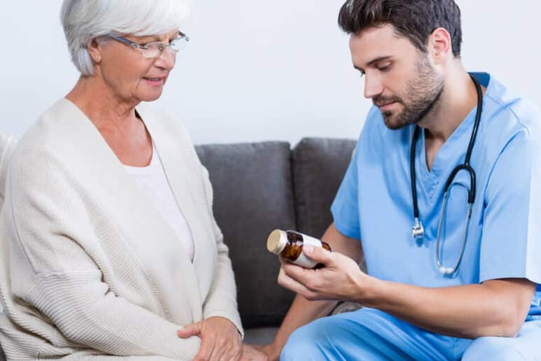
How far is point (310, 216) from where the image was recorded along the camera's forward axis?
2.29 meters

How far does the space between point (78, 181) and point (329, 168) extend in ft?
2.90

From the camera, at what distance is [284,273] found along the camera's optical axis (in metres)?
1.47

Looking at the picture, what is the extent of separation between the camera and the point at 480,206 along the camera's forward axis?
164 centimetres

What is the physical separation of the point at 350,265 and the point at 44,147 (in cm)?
64

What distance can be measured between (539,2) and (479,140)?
45.4 inches

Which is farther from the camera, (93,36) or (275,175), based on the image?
(275,175)

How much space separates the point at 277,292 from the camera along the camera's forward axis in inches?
88.9

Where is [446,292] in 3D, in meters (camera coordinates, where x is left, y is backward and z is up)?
(-0.32, -1.53, -0.21)

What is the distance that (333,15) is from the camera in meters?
2.53

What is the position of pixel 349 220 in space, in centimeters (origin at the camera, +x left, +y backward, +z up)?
(-18, -193, -9)

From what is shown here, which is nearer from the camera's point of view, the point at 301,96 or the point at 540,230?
the point at 540,230

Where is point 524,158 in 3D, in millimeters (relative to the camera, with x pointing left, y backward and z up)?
(-488, -1583, 42)

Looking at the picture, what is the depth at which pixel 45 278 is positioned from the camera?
157 centimetres

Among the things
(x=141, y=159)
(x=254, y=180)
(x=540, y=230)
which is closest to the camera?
(x=540, y=230)

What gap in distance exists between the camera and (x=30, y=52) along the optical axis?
2343 mm

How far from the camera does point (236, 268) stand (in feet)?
7.37

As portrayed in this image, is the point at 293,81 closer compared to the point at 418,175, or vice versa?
the point at 418,175

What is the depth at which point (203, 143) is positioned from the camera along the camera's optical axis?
2.50 meters

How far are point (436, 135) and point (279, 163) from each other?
2.06 ft

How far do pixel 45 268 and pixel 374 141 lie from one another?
0.78 m

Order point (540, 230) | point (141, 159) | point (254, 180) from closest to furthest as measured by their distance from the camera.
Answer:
point (540, 230) → point (141, 159) → point (254, 180)

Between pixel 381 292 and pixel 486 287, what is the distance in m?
0.21
